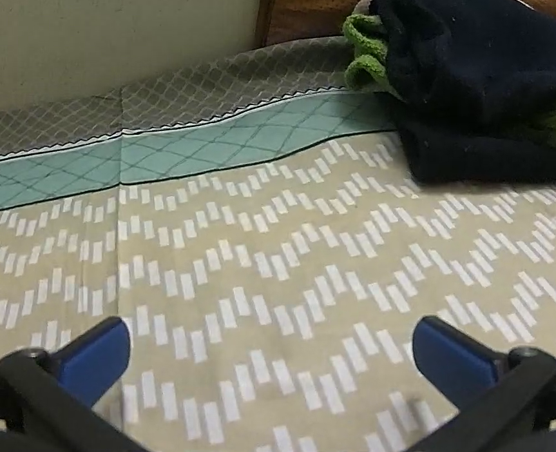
1. Can you see the dark navy garment? Answer yes or no.
yes
2. Where in the image do you see a patterned bed sheet, and how far from the camera (in cm)?
(239, 244), 23.9 cm
3. The surface at (473, 431) closer than 3 cm to the lens? Answer yes or no.
no
4. How far do you reckon the surface at (201, 405) is from the surface at (79, 251)? Reply in plain English.
The distance separating the surface at (201, 405) and the surface at (79, 251) is roughly 11.9 cm.
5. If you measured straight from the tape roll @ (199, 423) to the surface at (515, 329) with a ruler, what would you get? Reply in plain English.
I can't see the tape roll here.
